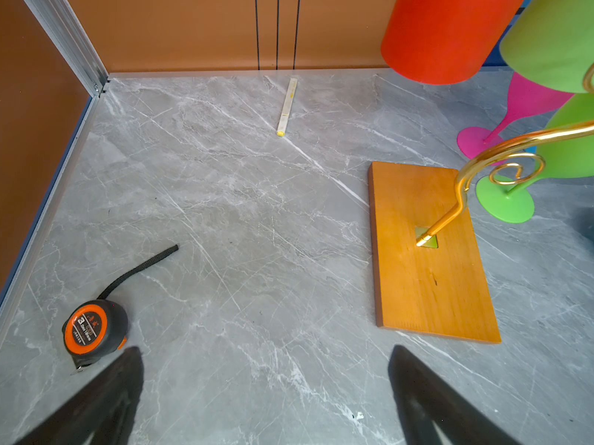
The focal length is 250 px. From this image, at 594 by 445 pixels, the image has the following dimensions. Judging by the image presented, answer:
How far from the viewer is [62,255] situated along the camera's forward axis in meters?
0.296

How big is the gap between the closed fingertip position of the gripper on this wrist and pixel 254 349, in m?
0.204

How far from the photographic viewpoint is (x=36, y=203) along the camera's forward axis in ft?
1.129

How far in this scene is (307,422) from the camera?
0.256 metres

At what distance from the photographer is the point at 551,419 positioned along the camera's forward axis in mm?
284

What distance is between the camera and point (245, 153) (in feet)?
1.286

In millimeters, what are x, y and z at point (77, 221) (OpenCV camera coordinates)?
(-310, -1, 317)

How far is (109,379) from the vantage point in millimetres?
71

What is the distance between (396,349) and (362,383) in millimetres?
214

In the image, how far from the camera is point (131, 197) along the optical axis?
0.341 meters

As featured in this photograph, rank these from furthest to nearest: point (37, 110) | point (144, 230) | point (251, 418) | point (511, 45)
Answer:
point (37, 110)
point (144, 230)
point (251, 418)
point (511, 45)

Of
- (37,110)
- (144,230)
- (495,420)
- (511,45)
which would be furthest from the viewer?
(37,110)

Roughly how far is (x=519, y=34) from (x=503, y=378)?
30.3 centimetres

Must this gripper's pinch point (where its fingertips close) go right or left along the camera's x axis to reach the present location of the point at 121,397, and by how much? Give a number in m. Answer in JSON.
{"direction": "left", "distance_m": 0.044}

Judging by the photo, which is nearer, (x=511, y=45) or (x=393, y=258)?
(x=511, y=45)

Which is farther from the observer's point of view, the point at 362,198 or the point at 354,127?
the point at 354,127

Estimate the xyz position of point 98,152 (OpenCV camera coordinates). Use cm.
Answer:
(-32.3, -10.6, 36.8)

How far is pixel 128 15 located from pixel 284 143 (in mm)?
356

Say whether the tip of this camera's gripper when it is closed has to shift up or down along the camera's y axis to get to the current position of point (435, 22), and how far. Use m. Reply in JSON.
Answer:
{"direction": "up", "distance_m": 0.177}

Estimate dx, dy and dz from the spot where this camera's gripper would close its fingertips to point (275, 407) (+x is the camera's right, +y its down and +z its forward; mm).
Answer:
(-11, 127, 164)

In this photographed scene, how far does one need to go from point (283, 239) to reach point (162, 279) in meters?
0.161

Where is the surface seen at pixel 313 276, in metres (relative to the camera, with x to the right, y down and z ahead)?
(0.019, 0.063, 0.319)

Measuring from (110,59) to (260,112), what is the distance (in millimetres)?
340

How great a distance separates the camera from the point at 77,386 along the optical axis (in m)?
0.242

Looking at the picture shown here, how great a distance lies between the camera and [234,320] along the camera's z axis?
28.7cm

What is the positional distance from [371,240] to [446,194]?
12.0 centimetres
